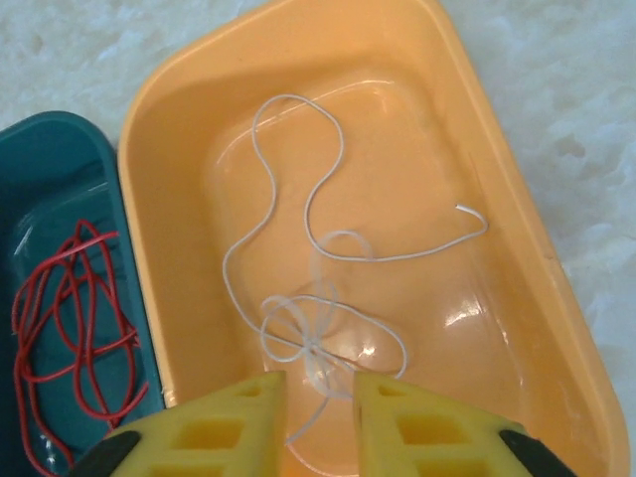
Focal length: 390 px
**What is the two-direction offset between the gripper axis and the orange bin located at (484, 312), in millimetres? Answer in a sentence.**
The alignment correction needed for the orange bin located at (484, 312) in the end effector's frame is 82mm to the right and 43mm down.

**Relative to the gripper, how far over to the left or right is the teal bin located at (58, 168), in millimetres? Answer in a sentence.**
The lateral offset of the teal bin located at (58, 168) from the gripper fingertips is 167mm to the left.

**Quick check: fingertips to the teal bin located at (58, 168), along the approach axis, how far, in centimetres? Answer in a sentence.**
Only counting the approach direction, the teal bin located at (58, 168) is forward of the fingertip plane by 17.7cm.

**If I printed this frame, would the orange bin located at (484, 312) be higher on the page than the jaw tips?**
Yes.

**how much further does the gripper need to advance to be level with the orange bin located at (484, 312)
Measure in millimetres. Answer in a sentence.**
Counting only the direction the gripper points, the orange bin located at (484, 312) is ahead of the jaw tips by 90mm.

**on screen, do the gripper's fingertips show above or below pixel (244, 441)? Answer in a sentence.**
The gripper's fingertips appear above pixel (244, 441) in the photo.

